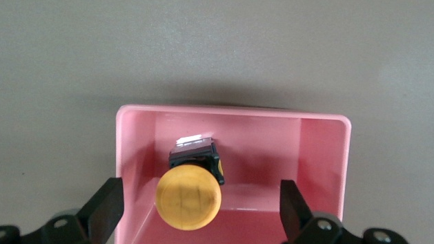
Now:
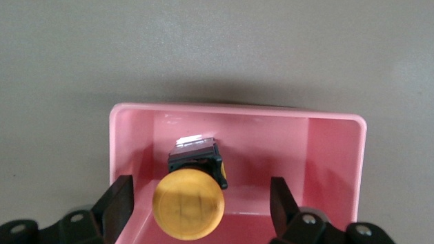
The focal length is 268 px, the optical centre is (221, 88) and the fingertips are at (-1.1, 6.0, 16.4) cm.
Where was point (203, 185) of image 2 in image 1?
[202, 179]
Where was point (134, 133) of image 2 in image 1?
[137, 133]
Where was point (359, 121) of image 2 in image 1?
[344, 121]
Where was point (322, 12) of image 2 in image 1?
[313, 20]
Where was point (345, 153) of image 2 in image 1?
[332, 151]
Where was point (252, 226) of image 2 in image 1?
[248, 221]
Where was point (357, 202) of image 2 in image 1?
[343, 196]
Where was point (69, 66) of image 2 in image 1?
[75, 70]
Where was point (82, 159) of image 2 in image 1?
[87, 158]
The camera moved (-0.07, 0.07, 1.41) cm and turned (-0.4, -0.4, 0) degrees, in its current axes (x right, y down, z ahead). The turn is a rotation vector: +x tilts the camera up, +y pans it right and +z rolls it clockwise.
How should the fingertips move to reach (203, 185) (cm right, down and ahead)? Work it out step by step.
Match in image 1: (202, 179)
Lens distortion: small
Corrected for the turn = (202, 179) rotated by (0.4, 0.4, 0) degrees = (204, 177)
Disparity in y = 177 - 185 = -8 px, too small to triangulate
Estimated depth ≈ 13.9 cm
Right of the camera = (x - centre x) × depth / focal length = (203 - 221) × 13.9 / 268 = -0.9 cm
Down from the camera = (y - centre y) × depth / focal length = (185 - 88) × 13.9 / 268 = 5.0 cm
From the fingertips = (right, down, depth) - fingertips = (-0.9, 5.0, 13.9) - (-1.1, 6.0, 16.4) = (0.2, -1.0, -2.5) cm
Between the fingers? maybe
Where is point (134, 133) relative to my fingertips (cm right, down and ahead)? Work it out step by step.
Match in image 1: (137, 133)
Lens distortion: small
Corrected for the turn = (137, 133) rotated by (0.4, 0.4, 0) degrees = (139, 131)
Disparity in x = 139 - 134 = 5 px, too small to triangulate
Estimated depth ≈ 17.3 cm
Right of the camera = (x - centre x) × depth / focal length = (134 - 221) × 17.3 / 268 = -5.6 cm
Down from the camera = (y - centre y) × depth / focal length = (133 - 88) × 17.3 / 268 = 2.9 cm
From the fingertips = (right, down, depth) - fingertips = (-5.6, 2.9, 17.3) - (-1.1, 6.0, 16.4) = (-4.5, -3.1, 0.9) cm
Between the fingers? no
